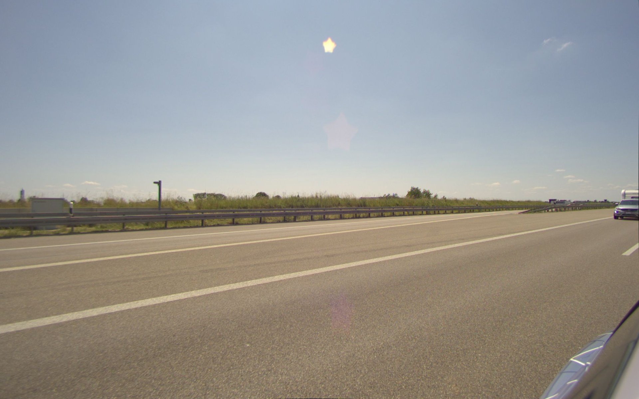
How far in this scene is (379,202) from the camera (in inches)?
1413

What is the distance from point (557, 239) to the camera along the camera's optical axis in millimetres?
11864

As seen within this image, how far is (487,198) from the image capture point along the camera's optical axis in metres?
66.0

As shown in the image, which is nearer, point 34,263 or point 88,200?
point 34,263

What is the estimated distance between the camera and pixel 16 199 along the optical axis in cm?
1667

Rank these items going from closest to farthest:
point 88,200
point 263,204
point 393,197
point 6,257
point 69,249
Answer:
1. point 6,257
2. point 69,249
3. point 88,200
4. point 263,204
5. point 393,197

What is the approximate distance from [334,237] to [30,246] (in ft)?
30.5

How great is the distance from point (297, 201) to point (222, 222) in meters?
8.84

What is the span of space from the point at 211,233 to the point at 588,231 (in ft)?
54.0

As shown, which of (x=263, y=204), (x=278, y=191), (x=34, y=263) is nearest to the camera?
(x=34, y=263)

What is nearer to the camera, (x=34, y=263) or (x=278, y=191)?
(x=34, y=263)

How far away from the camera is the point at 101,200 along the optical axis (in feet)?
59.3

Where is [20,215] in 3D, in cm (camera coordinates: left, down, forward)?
(1179, 76, 1321)

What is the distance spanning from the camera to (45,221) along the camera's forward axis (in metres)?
13.6

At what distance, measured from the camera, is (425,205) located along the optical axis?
3702 cm

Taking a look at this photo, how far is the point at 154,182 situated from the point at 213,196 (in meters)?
4.32

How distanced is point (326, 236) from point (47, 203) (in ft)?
46.6

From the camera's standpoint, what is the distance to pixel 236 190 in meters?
24.9

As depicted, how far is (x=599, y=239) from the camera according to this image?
11.9 metres

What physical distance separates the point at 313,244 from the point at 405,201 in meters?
31.8

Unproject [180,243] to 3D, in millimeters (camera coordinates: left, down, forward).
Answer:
(4194, 1417, 10255)

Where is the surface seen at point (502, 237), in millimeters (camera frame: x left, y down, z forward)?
(-6955, 1495, 12280)

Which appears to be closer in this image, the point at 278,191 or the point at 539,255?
the point at 539,255
